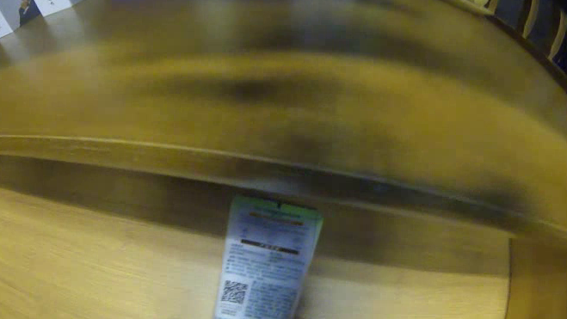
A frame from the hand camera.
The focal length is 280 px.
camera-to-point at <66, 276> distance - 134 mm
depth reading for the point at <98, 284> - 135 mm
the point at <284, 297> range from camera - 128 mm
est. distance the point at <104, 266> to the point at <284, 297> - 117 mm
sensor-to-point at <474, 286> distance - 150 mm
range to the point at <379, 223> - 163 mm
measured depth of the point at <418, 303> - 143 mm
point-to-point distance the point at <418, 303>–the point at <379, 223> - 66 mm
